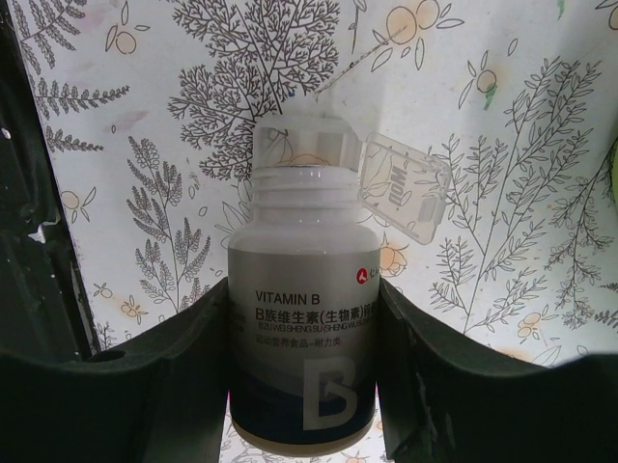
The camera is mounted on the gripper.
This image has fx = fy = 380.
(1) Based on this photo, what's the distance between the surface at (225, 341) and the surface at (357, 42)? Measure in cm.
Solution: 11.7 centimeters
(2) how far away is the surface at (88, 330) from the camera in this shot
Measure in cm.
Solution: 20.6 centimeters
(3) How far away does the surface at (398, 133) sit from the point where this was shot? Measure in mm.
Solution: 160 millimeters
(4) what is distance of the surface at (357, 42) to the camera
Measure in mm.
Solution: 142 millimeters
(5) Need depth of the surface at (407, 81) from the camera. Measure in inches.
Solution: 5.9 inches
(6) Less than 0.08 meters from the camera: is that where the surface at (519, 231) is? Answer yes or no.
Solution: No
